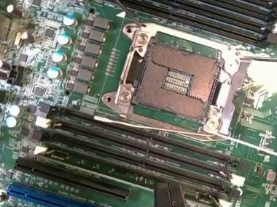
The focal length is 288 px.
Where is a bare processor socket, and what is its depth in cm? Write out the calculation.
Position in the image: (172, 79)
Opposite edges: (141, 72), (213, 91)
Size in the image = √((213 - 141)² + (91 - 72)²) = 74 px
Real size ≈ 5.6 cm
Distance from the camera = focal length · real size / size in the image = 288 · 5.6 / 74 = 21.8 cm
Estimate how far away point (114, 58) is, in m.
0.222
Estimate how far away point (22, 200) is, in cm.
22.6
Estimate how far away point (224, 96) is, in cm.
21.6
